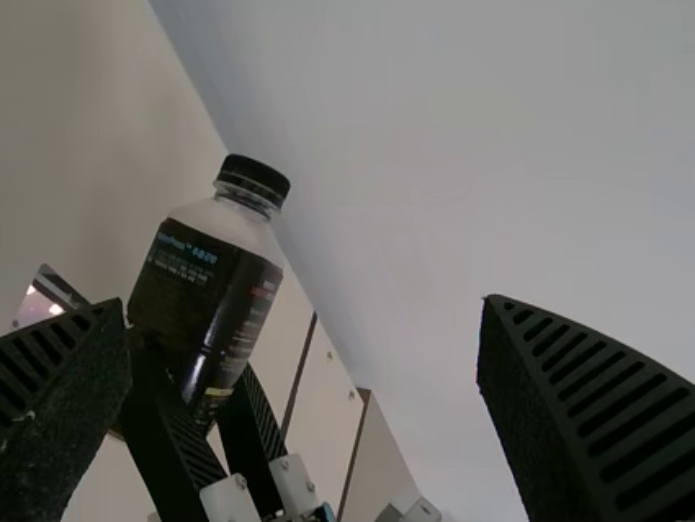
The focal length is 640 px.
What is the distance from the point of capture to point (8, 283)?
35.6cm

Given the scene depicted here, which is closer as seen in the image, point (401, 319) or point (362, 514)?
point (401, 319)

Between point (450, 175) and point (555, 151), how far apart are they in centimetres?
9.8

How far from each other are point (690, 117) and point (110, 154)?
0.426 meters

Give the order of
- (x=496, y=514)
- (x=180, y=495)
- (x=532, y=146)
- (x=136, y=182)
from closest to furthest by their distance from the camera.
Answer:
(x=180, y=495) < (x=136, y=182) < (x=532, y=146) < (x=496, y=514)

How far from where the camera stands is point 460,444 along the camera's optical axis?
1.164 metres

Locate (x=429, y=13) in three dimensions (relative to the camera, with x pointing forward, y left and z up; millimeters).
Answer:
(471, -59, 177)

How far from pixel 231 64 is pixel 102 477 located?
13.53 inches

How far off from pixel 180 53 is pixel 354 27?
0.152 m

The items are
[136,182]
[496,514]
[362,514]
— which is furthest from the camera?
[496,514]

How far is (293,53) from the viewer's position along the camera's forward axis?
20.58 inches

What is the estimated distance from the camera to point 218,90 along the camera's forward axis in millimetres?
574

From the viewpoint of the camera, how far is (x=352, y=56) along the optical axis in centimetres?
52.0

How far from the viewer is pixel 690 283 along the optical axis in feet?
2.073

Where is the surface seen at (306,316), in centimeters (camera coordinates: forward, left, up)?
(75.8, 4.9, -6.7)

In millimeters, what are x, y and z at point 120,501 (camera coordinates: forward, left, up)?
(464, 171, -180)

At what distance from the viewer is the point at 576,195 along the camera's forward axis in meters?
0.586

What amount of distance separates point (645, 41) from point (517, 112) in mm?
106

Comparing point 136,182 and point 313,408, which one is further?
point 313,408

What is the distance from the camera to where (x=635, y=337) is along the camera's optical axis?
0.727 metres

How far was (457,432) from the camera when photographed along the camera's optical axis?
112.2cm

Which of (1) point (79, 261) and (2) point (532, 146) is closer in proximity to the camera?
(1) point (79, 261)

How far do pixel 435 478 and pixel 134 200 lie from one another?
1.118 meters
